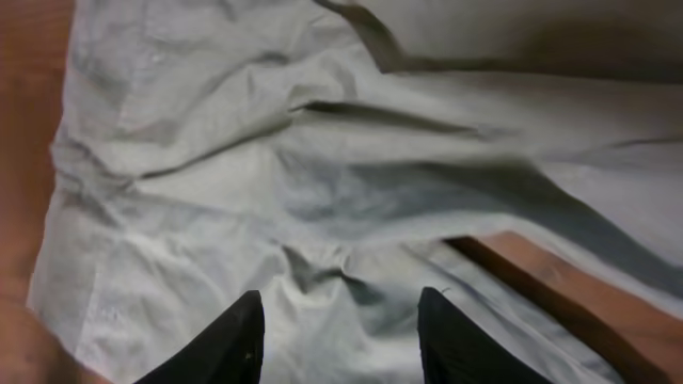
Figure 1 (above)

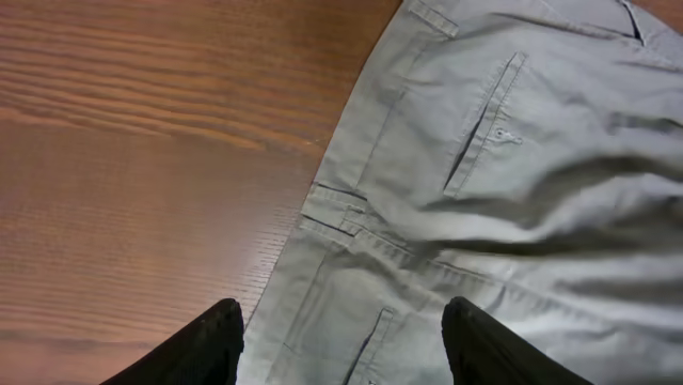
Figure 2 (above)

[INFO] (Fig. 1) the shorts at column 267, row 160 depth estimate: 28.6 centimeters
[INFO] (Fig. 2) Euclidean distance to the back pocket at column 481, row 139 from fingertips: 25.2 centimeters
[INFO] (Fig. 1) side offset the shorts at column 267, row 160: 6.0 centimeters left
